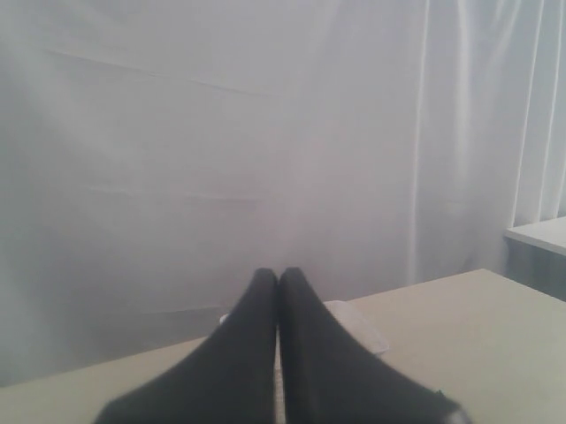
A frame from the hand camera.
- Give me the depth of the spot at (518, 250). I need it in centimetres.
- 154.0 cm.
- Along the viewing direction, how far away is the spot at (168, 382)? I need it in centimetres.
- 6.3 cm.
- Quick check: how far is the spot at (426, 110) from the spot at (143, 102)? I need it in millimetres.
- 781 mm.
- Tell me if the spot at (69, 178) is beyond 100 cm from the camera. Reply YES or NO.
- NO.
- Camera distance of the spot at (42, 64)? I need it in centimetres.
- 74.9 cm.
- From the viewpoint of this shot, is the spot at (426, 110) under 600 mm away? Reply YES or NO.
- NO.
